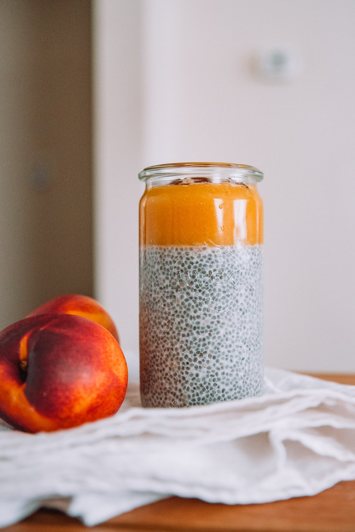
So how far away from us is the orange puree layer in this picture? 13.1 inches
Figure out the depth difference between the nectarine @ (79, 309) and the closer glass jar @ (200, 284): 2.0 inches
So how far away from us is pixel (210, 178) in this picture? 13.5 inches
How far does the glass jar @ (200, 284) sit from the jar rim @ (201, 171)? 2.4 inches
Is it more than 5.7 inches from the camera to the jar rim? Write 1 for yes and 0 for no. 1
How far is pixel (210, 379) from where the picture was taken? 13.1 inches
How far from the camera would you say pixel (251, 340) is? 13.6 inches
